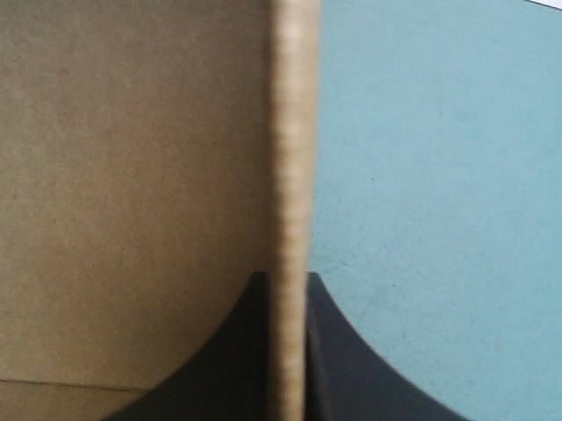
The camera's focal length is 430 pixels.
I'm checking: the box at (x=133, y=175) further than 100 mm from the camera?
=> yep
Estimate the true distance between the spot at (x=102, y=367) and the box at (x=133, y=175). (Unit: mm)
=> about 87 mm
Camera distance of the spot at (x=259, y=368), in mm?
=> about 77 mm
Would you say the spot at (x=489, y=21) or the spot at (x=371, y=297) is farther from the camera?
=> the spot at (x=489, y=21)
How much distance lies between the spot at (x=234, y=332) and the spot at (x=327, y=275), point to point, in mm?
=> about 272 mm
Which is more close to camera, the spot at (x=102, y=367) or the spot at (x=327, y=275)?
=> the spot at (x=102, y=367)
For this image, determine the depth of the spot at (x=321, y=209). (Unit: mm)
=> about 364 mm
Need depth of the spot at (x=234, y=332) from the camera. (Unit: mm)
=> about 86 mm
